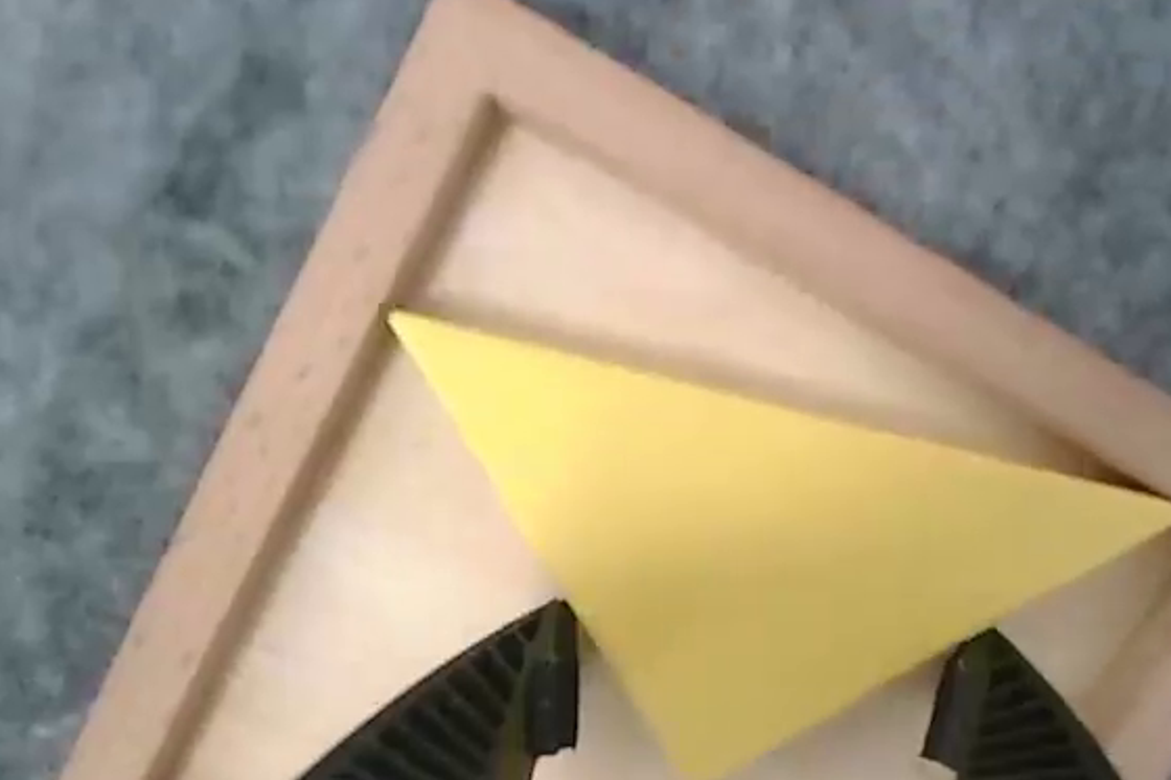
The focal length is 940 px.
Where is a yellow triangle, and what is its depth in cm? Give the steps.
Position in the image: (762, 559)
Edge pixels: (698, 778), (788, 410)
Apparent span = √((788 − 698)² + (778 − 410)²) = 379 px
Real span ≈ 5.0 cm
Depth = focal length × real span ÷ apparent span = 940 × 5.0 ÷ 379 = 12.4 cm
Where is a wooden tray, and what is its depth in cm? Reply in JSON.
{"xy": [534, 193], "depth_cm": 12.0}
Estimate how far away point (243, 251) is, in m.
0.123
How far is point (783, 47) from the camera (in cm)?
12.0
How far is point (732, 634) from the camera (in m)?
0.119
